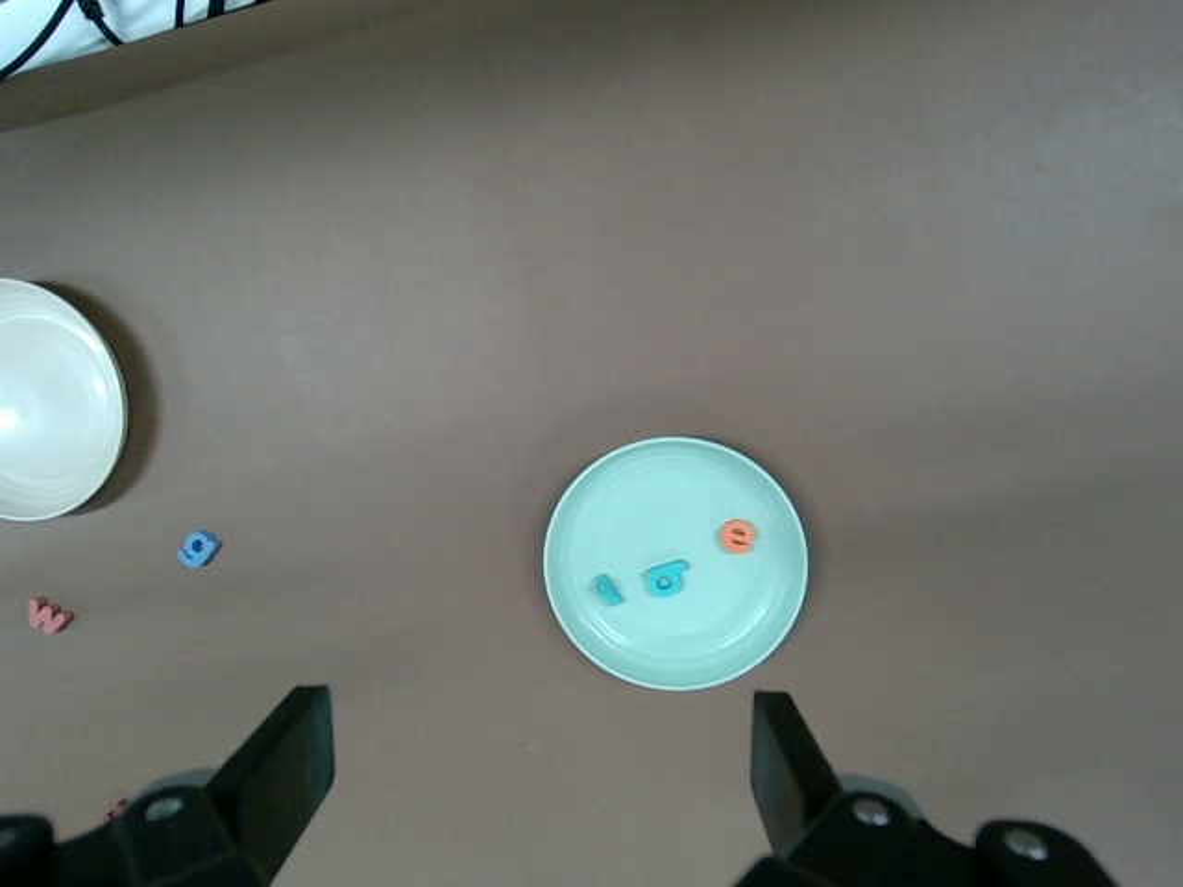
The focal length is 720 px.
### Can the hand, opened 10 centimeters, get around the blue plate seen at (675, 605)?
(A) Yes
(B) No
B

